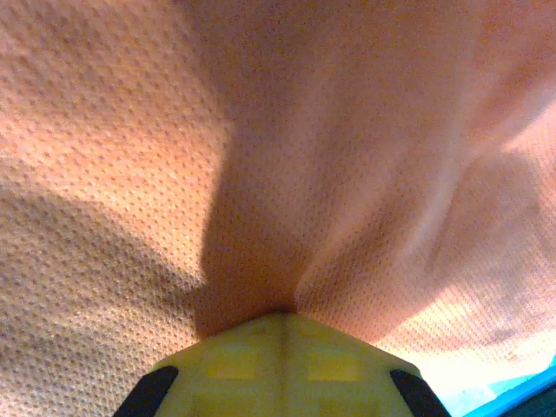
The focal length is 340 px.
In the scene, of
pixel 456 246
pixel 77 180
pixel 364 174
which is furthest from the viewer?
pixel 456 246

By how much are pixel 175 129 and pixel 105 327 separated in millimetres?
50

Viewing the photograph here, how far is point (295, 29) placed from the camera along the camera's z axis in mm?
73

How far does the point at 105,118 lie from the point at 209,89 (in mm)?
22

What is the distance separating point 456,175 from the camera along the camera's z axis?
11.5 cm

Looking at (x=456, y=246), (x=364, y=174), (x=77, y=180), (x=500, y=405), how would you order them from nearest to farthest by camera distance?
(x=77, y=180) < (x=364, y=174) < (x=456, y=246) < (x=500, y=405)

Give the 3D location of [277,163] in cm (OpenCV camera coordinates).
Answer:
(0.0, -1.1, 8.2)

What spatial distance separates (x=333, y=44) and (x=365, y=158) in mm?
32

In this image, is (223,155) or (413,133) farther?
(413,133)

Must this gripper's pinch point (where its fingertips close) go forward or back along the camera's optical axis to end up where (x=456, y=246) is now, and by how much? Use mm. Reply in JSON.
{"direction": "forward", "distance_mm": 34}

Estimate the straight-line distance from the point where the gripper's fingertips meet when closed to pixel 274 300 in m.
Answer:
0.009

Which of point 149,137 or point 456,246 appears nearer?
point 149,137

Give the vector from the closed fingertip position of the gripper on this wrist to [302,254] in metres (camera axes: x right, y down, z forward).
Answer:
(0.006, -0.021, 0.005)

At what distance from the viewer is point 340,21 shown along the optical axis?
76 mm

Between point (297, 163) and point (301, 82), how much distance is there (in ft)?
0.063

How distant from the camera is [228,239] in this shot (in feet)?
0.294

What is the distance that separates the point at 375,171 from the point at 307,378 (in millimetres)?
60

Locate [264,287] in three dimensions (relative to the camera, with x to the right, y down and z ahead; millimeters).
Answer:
(-4, 22, 93)

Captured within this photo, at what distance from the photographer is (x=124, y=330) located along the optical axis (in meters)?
0.082

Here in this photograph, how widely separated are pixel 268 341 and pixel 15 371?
0.056 meters

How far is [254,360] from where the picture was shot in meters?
0.068

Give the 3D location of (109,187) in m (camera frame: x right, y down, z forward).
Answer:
(-0.035, -0.004, 0.069)

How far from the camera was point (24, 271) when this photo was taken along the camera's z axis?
6.7 cm

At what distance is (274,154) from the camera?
8.0 centimetres

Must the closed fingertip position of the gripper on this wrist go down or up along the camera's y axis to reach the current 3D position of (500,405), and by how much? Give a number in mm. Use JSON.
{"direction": "down", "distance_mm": 116}

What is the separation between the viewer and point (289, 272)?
0.322 feet
